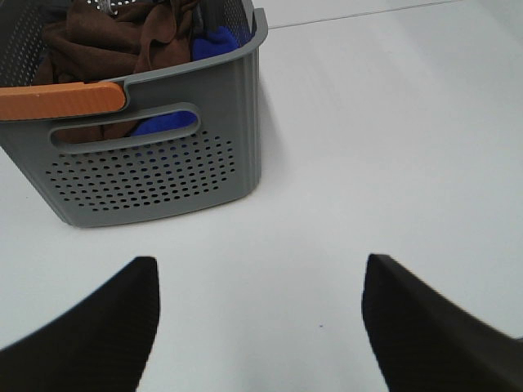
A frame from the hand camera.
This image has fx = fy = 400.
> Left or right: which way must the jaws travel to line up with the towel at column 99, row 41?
From what I can see, left.
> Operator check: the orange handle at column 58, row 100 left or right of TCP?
Left, that's it.
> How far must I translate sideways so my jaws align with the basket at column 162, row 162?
Estimate: 3.4 inches left.
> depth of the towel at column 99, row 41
17.7 inches from the camera.
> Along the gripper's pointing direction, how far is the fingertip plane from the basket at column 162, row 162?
Looks like 10.0 inches.
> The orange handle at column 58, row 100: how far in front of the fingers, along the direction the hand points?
I'd say 7.6 inches.
